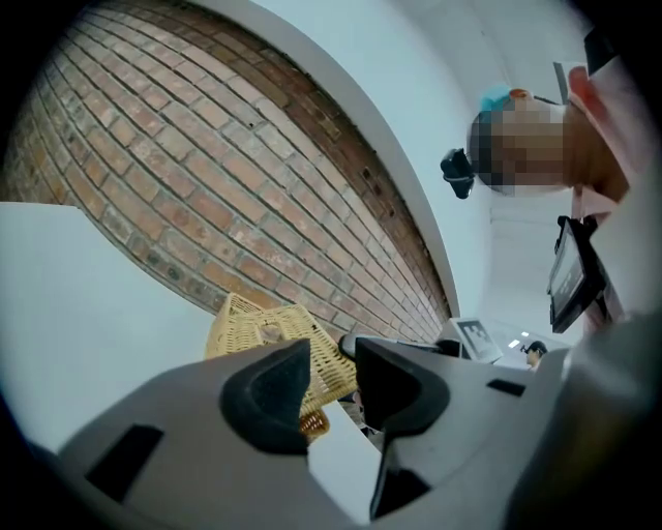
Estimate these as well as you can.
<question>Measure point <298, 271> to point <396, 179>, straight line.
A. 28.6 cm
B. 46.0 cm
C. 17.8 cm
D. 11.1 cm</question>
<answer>B. 46.0 cm</answer>
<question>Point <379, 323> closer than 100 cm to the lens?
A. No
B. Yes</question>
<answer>B. Yes</answer>
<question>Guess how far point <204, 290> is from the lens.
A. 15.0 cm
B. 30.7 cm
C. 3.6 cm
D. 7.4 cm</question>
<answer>B. 30.7 cm</answer>
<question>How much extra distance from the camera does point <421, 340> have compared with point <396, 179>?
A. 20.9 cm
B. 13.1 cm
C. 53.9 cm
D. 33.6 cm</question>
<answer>C. 53.9 cm</answer>
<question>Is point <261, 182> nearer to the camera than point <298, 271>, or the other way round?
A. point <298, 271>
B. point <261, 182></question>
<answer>B. point <261, 182></answer>
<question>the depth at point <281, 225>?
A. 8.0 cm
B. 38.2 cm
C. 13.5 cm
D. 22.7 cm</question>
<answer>B. 38.2 cm</answer>
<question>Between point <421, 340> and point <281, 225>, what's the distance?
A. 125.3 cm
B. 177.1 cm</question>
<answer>A. 125.3 cm</answer>
